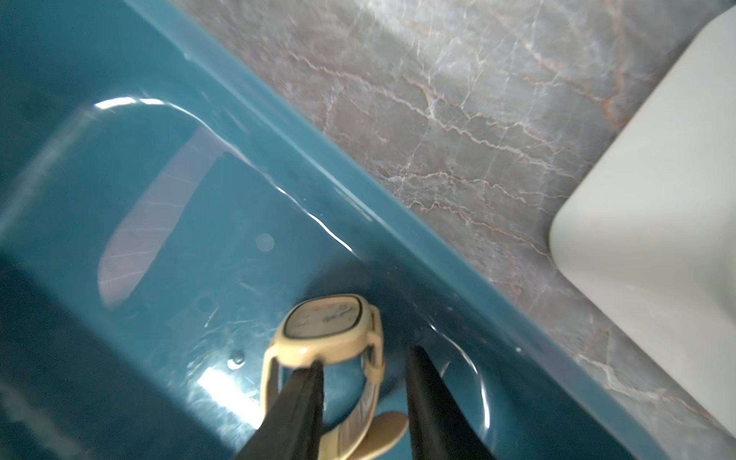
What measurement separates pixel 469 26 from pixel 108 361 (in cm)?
20.8

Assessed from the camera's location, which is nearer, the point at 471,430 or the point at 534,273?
the point at 471,430

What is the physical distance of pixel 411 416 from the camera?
88 millimetres

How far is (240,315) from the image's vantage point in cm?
10.9

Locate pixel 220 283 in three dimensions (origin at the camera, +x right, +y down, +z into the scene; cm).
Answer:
(-6.0, 2.3, 10.9)

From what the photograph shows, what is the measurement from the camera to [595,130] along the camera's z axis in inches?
4.74

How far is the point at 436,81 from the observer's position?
0.117 metres

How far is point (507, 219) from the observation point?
0.118 meters

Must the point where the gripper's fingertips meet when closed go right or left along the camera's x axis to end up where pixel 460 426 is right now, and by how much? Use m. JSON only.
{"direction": "right", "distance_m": 0.024}

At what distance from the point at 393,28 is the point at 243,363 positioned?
15.2 cm

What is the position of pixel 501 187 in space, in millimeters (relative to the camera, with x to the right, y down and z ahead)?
(64, -16, 118)

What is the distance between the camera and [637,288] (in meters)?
0.079

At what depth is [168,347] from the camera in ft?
0.356

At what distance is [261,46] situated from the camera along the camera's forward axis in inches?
4.45

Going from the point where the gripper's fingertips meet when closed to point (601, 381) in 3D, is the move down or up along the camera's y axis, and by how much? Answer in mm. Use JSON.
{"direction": "down", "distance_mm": 18}

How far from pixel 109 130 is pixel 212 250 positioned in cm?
6.2

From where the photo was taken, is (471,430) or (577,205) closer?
(471,430)

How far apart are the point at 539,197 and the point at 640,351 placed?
0.270 ft

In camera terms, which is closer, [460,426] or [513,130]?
[460,426]

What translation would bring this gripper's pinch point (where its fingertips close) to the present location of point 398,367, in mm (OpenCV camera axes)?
(15, 7, 16)

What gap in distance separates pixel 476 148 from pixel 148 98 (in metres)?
0.141

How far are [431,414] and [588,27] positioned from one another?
0.552 ft

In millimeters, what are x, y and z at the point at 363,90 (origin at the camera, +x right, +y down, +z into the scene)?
(0, -56, 115)

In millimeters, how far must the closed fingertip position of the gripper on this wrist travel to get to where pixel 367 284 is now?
31

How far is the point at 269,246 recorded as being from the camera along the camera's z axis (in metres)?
0.109
